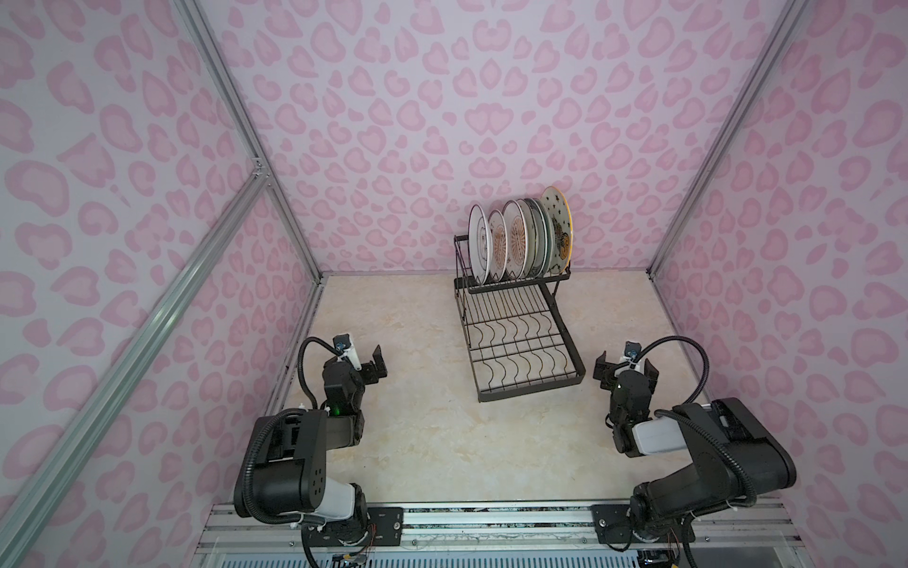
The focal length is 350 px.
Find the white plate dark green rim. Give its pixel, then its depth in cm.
(541, 262), 84.0 cm
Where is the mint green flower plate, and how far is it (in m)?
(542, 263), 0.841 m
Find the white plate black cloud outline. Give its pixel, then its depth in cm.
(476, 248), 94.7 cm
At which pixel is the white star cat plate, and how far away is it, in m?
(563, 242), 0.868 m
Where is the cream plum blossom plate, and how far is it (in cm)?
(529, 265), 83.7 cm
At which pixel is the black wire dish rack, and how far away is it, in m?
(520, 340), 1.030 m
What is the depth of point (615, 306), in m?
1.136
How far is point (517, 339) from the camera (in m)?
1.037
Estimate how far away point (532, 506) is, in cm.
77.8
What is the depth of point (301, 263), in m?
1.188
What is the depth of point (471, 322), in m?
1.062
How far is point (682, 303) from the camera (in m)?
1.125
